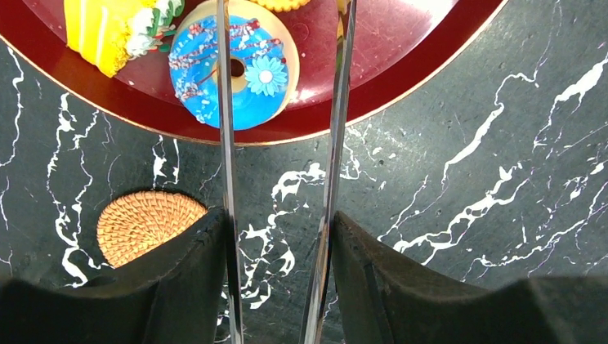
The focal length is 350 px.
**Any idea how far the blue doughnut at (266, 88) is from the red tray at (400, 63), in inches?**
3

**Which one is closer to the lens, the red tray at (400, 63) or the yellow cake slice at (111, 15), in this image?**
yellow cake slice

**Which is closer to where the photo was taken from, the blue doughnut at (266, 88) or the spot at pixel (124, 281)?**
spot at pixel (124, 281)

**What is the depth value of the spot at pixel (212, 310), in inches?**
5

**Is the spot at pixel (194, 292) further away from the camera than the spot at pixel (20, 294)? Reply YES or NO.**
YES

**Is the spot at pixel (203, 22) or the spot at pixel (293, 237) the nearer one?**
spot at pixel (203, 22)

**Along the viewing direction, how far away is the spot at pixel (242, 270), in inches?**
12

